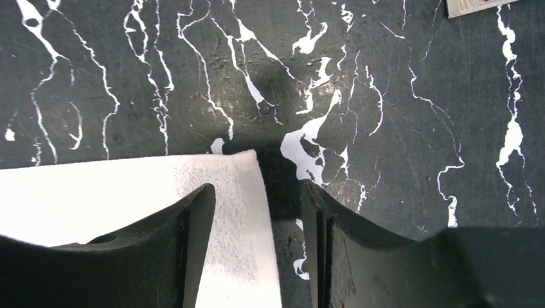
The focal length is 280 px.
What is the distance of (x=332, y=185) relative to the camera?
0.171 m

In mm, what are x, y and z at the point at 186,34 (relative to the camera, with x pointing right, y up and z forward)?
(-47, 67, 152)

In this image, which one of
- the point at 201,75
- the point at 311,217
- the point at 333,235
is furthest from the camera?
the point at 201,75

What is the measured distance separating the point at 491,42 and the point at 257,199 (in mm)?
162

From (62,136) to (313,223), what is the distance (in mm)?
155

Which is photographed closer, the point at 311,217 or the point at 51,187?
the point at 311,217

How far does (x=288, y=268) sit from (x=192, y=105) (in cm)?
11.9

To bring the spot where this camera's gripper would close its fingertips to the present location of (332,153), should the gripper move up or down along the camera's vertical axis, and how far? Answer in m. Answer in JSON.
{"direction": "up", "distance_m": 0.019}

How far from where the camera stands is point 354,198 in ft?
0.566

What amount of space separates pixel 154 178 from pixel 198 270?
0.076 metres

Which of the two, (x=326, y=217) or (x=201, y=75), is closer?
(x=326, y=217)

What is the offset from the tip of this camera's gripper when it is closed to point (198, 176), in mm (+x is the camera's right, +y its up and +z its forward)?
(-36, 5, 19)

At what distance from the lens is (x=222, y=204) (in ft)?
0.563

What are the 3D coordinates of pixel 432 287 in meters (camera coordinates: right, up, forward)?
(0.023, -0.019, 0.039)

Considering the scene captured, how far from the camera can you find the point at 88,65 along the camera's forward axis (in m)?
0.155

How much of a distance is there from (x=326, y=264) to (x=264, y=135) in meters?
0.092

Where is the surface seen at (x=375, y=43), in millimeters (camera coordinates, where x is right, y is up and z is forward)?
(57, 63, 155)

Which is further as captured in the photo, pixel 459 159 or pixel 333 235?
pixel 459 159

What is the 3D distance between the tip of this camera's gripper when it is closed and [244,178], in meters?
0.022

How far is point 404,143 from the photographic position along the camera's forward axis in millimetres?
166

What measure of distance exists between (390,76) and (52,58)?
190 millimetres

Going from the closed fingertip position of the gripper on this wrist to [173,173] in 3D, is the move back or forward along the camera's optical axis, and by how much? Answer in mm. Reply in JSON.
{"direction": "forward", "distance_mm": 19}

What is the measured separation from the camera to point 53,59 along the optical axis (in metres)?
0.154

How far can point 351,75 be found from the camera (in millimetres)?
158

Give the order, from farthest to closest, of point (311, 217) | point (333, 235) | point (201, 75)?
point (201, 75) → point (311, 217) → point (333, 235)

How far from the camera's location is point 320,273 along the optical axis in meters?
0.098

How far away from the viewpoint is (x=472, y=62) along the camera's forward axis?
157mm
